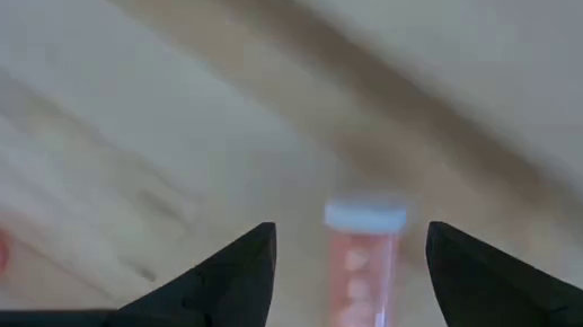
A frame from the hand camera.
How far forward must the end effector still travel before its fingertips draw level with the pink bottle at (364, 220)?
3.3 centimetres
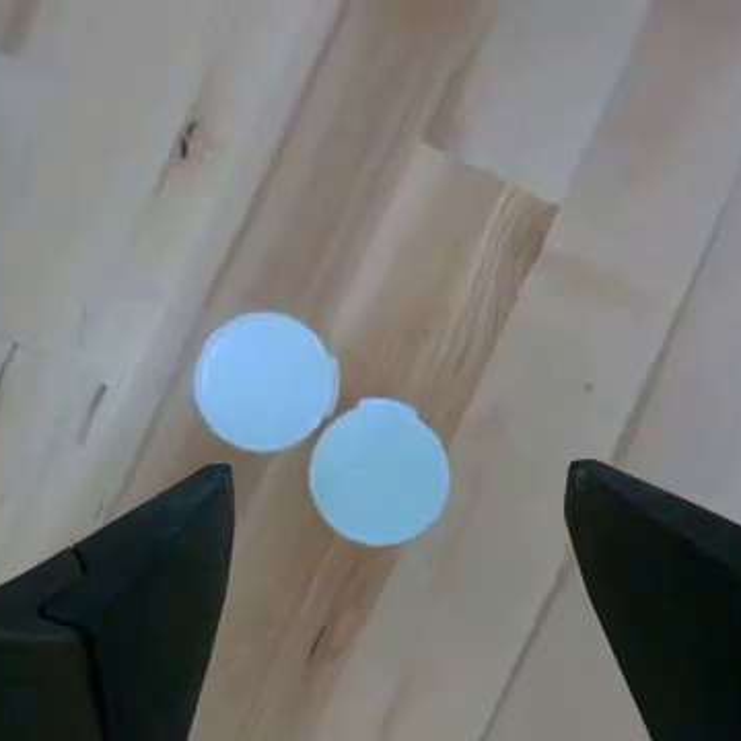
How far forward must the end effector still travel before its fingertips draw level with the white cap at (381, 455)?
1.7 centimetres
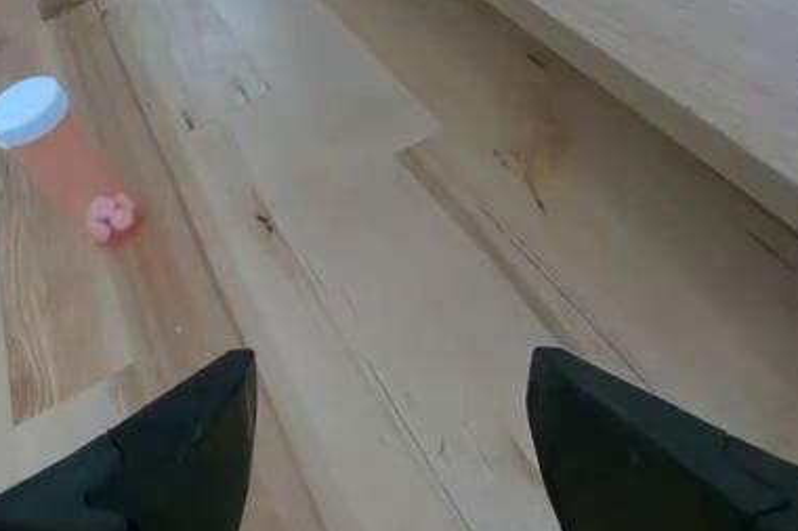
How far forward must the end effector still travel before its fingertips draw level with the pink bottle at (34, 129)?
12.1 centimetres
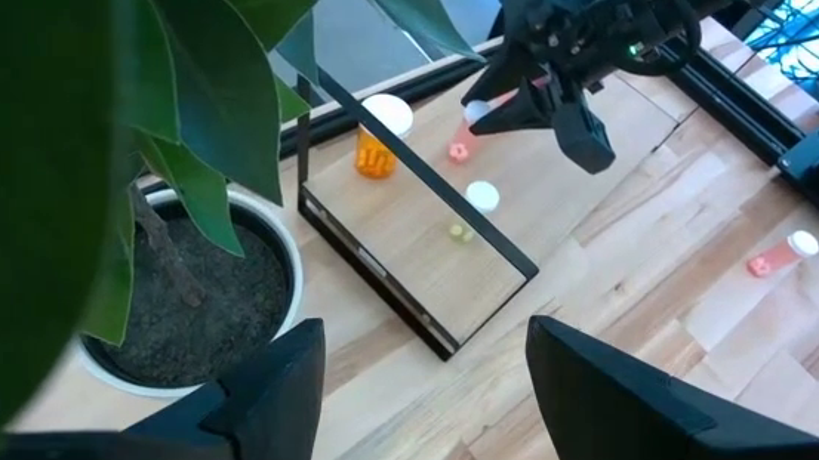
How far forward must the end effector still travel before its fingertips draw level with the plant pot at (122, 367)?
13.5 centimetres
